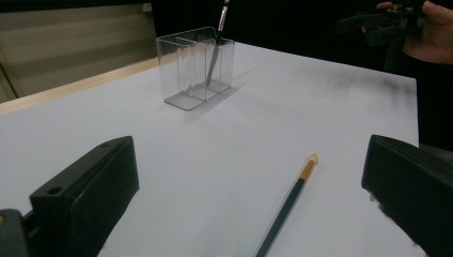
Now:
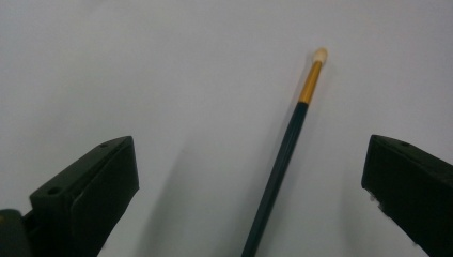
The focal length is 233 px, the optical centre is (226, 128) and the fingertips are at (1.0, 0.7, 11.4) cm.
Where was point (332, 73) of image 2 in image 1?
[322, 169]
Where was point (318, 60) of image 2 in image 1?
[312, 159]
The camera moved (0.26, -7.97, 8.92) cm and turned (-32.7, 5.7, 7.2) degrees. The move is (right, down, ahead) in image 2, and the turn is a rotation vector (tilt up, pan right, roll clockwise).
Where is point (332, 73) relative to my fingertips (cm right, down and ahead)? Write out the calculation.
Same point in image 1: (322, 169)
Lens distortion: small
With the camera's turn undone = (322, 169) rotated by (32.7, -5.7, -7.2) degrees = (298, 20)
Shift in y = 20 − 73 = -53 px
Pixels from centre = 20 − 128 = -108 px
Depth = (focal length × move down − pixels from centre × move ahead) / shift = (233 × (-7.97) − (-108) × 8.92) / (-53) = (-1857.01 − (-963.36)) / (-53) = -893.65 / (-53) = 16.9 cm
Right of the camera = (x − centre x) × depth / focal length = (332 − 226) × 16.9 / 233 = 7.7 cm
Down from the camera = (y − centre y) × depth / focal length = (73 − 128) × 16.9 / 233 = -4.0 cm
From the fingertips = (right, down, depth) − fingertips = (7.7, -4.0, 16.9) − (1.0, 0.7, 11.4) = (6.7, -4.7, 5.5) cm
Between the fingers? no
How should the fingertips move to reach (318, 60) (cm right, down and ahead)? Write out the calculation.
Same point in image 1: (312, 159)
Lens distortion: small
With the camera's turn undone = (312, 159) rotated by (32.7, -5.7, -7.2) degrees = (288, 9)
Shift in y = 9 − 60 = -51 px
Pixels from centre = 9 − 128 = -119 px
Depth = (focal length × move down − pixels from centre × move ahead) / shift = (233 × (-7.97) − (-119) × 8.92) / (-51) = (-1857.01 − (-1061.48)) / (-51) = -795.53 / (-51) = 15.6 cm
Right of the camera = (x − centre x) × depth / focal length = (318 − 226) × 15.6 / 233 = 6.2 cm
Down from the camera = (y − centre y) × depth / focal length = (60 − 128) × 15.6 / 233 = -4.6 cm
From the fingertips = (right, down, depth) − fingertips = (6.2, -4.6, 15.6) − (1.0, 0.7, 11.4) = (5.2, -5.3, 4.2) cm
Between the fingers? no
